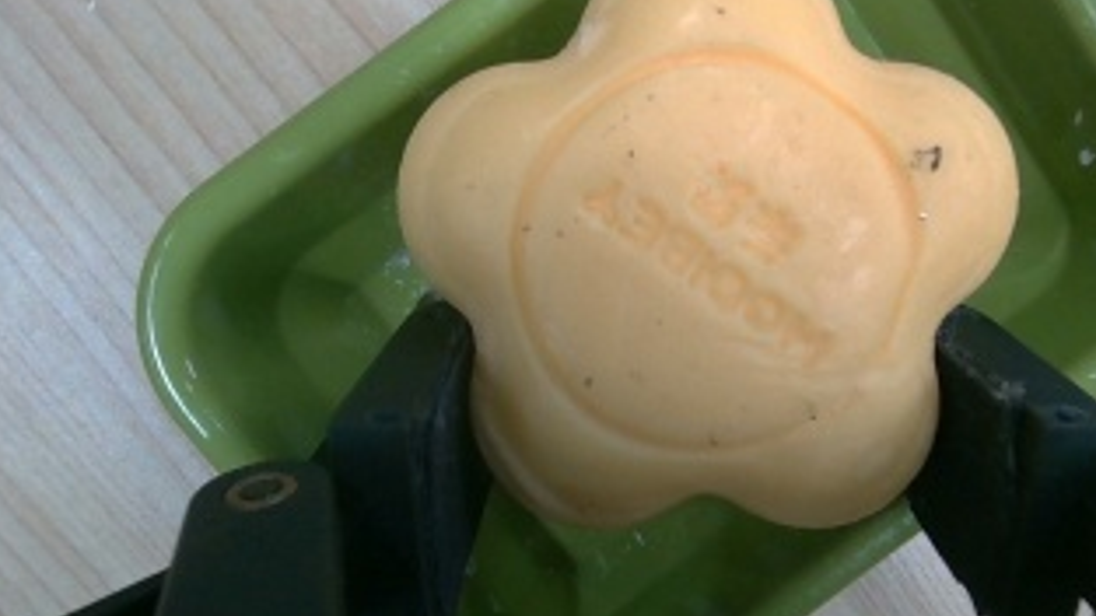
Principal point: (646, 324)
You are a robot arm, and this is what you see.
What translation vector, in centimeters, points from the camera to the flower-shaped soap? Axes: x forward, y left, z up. (6.7, -0.6, 1.1)
